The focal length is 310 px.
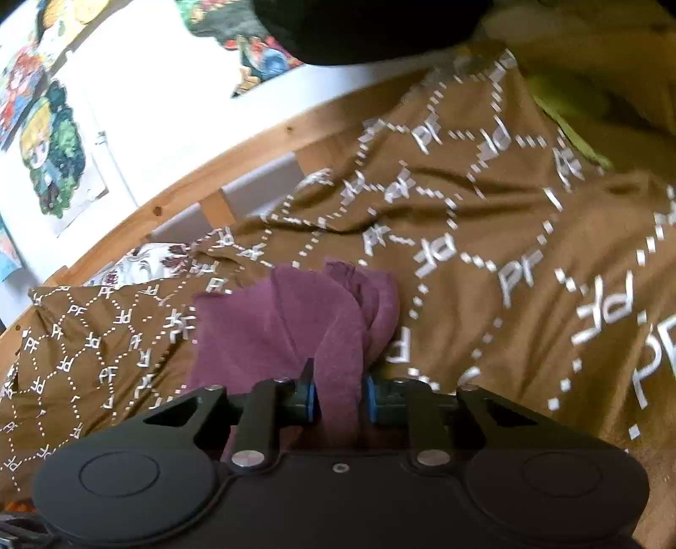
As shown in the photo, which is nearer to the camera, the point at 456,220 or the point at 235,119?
the point at 456,220

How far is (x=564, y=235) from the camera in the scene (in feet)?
0.419

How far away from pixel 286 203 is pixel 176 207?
285 mm

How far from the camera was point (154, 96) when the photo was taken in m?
0.450

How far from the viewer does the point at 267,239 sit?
0.353 m

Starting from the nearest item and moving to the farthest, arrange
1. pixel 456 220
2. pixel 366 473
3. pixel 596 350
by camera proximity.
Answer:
pixel 366 473, pixel 596 350, pixel 456 220

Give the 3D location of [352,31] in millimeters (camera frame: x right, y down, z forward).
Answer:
(9, -225, 204)

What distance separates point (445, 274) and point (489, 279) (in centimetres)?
3.6

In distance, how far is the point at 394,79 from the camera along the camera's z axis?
408 mm

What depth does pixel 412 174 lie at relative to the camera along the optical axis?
0.840ft

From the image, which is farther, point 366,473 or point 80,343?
point 80,343

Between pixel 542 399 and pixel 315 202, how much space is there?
0.970ft

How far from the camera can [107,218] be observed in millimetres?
565

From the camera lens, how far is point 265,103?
478mm

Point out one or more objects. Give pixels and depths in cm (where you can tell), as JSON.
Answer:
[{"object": "maroon cloth", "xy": [295, 312]}, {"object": "yellow-green cloth", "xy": [570, 123], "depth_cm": 17.4}, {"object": "wooden bed rail", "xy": [203, 186], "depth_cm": 48.7}, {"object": "bedspread", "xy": [527, 236], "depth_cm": 14.8}]

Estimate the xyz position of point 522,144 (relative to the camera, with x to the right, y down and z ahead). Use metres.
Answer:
(0.126, -0.103, 0.177)

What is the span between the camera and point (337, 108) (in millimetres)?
431

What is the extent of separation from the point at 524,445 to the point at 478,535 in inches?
1.14
